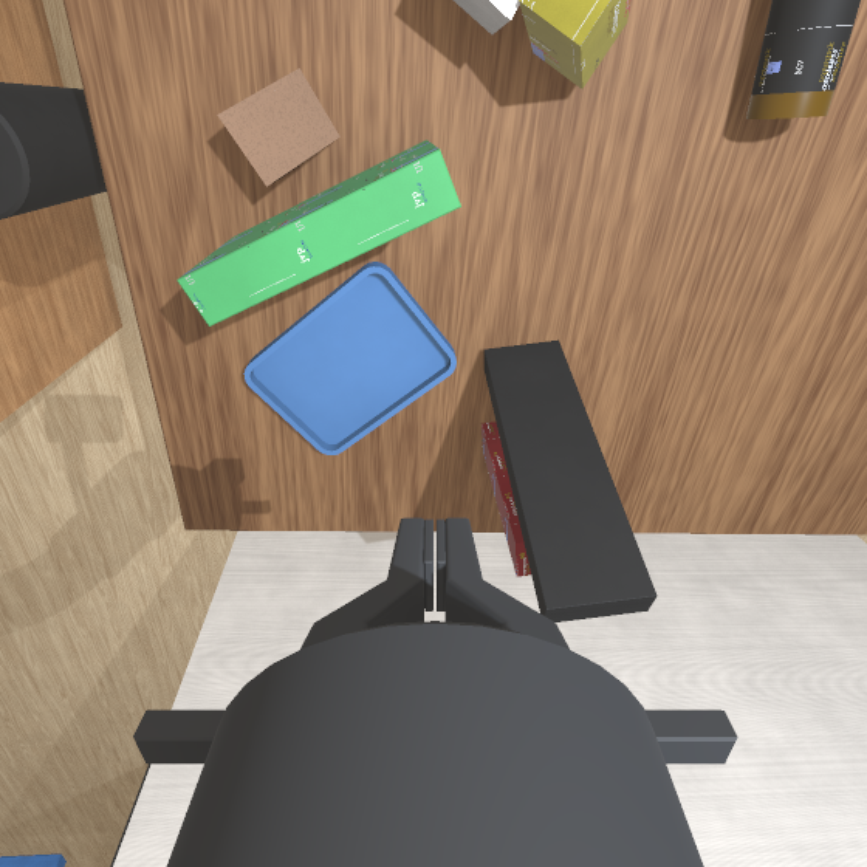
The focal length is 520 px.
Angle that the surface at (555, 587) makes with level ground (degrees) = 71
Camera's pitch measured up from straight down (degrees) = 31
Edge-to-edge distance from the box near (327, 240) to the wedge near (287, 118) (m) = 0.02
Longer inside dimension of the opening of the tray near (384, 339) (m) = 0.15
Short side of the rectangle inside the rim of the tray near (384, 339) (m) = 0.11
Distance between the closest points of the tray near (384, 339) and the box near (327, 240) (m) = 0.03
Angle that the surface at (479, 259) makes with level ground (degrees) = 0
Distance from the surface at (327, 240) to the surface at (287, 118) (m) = 0.13
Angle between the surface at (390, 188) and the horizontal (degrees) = 0
